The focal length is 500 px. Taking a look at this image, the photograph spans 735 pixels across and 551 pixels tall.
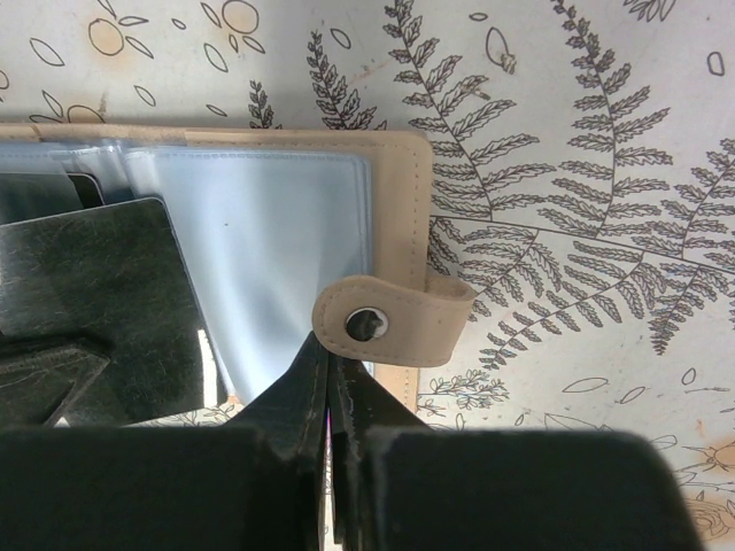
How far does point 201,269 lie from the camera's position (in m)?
0.137

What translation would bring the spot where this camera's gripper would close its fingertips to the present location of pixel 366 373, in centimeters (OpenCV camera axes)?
(1.1, 0.1, -4.2)

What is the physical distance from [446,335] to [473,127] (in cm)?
4.9

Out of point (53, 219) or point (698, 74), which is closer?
point (698, 74)

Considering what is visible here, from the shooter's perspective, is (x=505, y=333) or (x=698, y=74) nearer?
(x=698, y=74)

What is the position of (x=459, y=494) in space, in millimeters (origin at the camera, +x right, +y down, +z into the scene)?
(6, 14, 31)

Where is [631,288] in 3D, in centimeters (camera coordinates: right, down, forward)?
(6.6, 0.3, 12.8)

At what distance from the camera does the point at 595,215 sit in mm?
118

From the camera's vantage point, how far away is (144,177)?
12.2 centimetres

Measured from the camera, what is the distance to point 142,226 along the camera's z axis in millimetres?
128

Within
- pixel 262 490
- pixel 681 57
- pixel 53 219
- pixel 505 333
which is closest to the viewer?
pixel 262 490

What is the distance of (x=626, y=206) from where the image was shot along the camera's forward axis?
4.57 inches

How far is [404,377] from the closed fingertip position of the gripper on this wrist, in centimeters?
2.7

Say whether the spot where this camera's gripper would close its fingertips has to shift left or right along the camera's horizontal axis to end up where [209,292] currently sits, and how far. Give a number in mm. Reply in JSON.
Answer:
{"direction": "left", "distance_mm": 35}

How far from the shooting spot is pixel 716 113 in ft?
0.336

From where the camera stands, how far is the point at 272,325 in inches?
5.63

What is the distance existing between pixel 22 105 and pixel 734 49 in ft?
0.525

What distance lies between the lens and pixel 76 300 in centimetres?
13.5

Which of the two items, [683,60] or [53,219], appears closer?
[683,60]

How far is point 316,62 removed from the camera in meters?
0.107

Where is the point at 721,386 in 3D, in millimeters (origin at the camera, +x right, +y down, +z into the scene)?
(97, 31, 142)

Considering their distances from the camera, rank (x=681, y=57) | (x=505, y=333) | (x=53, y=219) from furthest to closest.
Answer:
(x=505, y=333) → (x=53, y=219) → (x=681, y=57)

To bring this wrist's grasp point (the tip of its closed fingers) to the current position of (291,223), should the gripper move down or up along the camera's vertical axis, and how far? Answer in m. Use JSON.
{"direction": "up", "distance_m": 0.033}

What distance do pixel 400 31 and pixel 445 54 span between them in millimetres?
10

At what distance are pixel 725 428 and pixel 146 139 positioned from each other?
0.180m

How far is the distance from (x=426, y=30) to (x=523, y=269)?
2.45 inches

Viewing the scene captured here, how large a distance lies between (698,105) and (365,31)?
68mm
